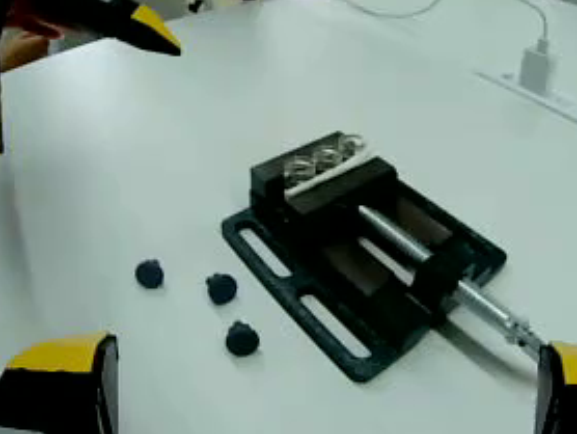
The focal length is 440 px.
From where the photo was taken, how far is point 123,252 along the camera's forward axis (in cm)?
29.8

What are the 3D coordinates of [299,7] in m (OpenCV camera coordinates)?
(0.017, -0.365, 0.710)

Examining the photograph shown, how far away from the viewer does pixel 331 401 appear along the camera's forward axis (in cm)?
21.8

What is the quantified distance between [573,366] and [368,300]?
0.15 metres

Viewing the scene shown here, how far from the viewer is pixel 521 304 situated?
0.827 ft

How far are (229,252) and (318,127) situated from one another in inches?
6.76

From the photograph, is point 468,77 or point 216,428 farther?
point 468,77

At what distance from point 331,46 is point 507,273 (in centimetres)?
41.3

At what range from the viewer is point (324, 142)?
1.047 feet

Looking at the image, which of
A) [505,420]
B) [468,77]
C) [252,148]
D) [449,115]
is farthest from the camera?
[468,77]

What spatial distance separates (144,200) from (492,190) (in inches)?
11.12

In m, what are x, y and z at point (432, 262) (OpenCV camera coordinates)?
(0.077, 0.026, 0.228)

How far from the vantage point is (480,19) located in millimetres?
678

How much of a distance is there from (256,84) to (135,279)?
29.0 cm

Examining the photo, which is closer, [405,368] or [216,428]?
[216,428]

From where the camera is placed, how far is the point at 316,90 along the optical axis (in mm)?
470

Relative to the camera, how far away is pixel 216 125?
1.376 ft

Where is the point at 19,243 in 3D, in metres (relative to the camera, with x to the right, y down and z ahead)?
(-0.210, 0.030, 0.301)

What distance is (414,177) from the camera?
35.2 cm

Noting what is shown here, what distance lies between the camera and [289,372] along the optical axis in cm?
23.2

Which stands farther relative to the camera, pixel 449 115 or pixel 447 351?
pixel 449 115

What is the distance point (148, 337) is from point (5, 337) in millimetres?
102

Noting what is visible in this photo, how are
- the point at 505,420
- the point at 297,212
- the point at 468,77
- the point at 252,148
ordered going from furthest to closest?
the point at 468,77
the point at 252,148
the point at 297,212
the point at 505,420
